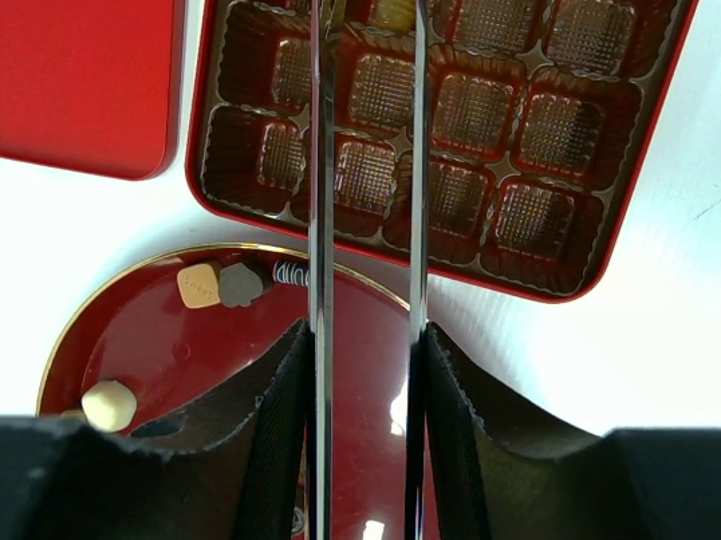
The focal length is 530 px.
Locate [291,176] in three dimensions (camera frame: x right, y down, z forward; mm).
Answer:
(-36, -49, 275)

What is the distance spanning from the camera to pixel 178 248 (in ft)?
1.01

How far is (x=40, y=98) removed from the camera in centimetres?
30.7

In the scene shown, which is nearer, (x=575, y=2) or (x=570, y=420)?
(x=575, y=2)

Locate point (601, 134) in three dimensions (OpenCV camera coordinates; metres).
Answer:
(0.109, -0.061, 0.234)

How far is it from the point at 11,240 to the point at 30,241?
0.57 inches

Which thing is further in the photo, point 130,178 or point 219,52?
point 130,178

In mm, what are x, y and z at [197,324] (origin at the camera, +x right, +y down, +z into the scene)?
(-95, 32, 310)

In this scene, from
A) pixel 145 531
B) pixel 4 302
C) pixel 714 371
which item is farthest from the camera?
pixel 4 302

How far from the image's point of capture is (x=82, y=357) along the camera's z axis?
1.079 feet

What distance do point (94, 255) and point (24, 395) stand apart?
4.81 inches

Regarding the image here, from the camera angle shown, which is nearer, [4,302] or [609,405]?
[609,405]

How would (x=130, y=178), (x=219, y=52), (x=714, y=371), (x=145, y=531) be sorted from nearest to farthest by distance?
(x=145, y=531)
(x=219, y=52)
(x=714, y=371)
(x=130, y=178)

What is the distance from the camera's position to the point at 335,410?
300mm

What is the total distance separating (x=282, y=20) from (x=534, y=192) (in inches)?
5.64

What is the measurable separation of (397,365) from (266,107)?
15.1 cm

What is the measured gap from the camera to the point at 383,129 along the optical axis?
25.8cm

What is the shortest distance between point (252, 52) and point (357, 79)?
0.166 feet

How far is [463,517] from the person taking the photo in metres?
0.07

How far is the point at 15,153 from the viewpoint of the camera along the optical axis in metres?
0.32

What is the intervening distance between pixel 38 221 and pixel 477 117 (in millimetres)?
271

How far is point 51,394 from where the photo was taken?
0.33 meters

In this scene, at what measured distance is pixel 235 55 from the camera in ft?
0.76
